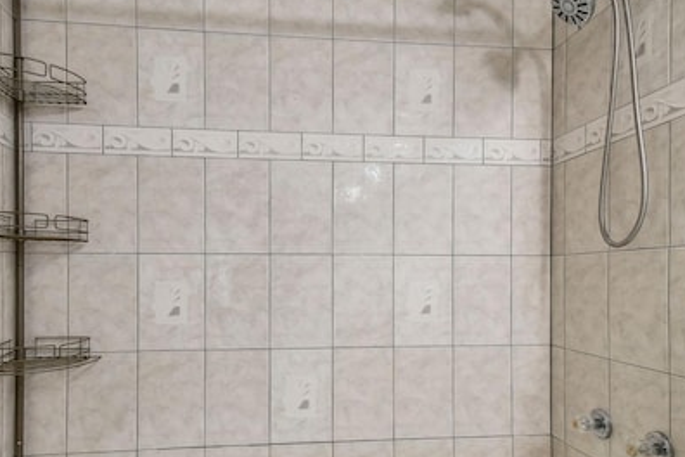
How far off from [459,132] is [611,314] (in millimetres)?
751

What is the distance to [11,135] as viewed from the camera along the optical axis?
1.59 meters

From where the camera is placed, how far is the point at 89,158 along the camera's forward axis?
165 centimetres

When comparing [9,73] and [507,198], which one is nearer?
[9,73]

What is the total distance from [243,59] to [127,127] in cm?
43

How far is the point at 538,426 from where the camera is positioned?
1.82 meters

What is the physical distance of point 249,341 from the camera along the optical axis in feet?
5.54

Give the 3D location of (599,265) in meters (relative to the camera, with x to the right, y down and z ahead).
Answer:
(0.76, 0.11, 1.60)

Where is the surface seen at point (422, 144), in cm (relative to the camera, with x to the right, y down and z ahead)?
(27, -28, 183)

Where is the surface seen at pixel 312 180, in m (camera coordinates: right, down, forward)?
(-0.10, -0.15, 1.76)

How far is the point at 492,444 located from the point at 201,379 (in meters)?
1.00

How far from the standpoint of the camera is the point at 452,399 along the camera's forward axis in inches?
70.0

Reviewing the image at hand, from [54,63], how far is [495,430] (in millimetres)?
1856

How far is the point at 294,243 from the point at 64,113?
31.9 inches

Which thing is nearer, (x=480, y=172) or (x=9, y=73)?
(x=9, y=73)

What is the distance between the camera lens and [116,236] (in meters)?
1.64

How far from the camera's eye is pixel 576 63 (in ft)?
5.88

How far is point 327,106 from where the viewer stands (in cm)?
179

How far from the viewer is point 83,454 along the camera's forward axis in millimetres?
1568

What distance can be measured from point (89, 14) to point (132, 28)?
5.2 inches
